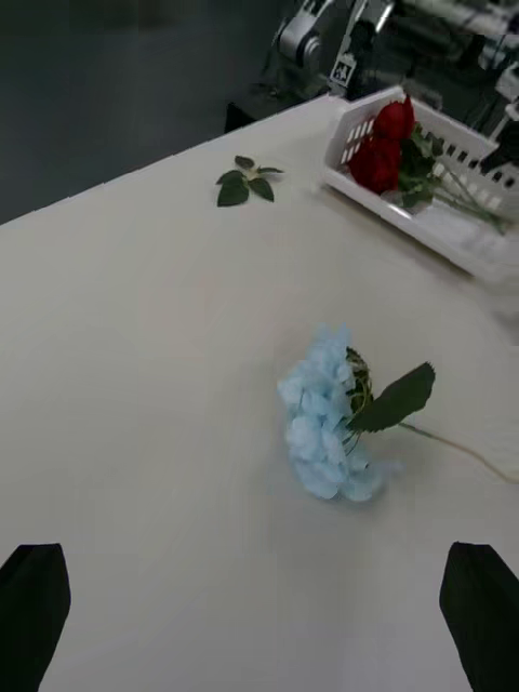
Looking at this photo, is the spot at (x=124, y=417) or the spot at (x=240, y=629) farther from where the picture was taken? the spot at (x=124, y=417)
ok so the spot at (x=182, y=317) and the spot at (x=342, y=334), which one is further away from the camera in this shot the spot at (x=182, y=317)
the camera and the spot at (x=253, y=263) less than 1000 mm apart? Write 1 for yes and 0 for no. 1
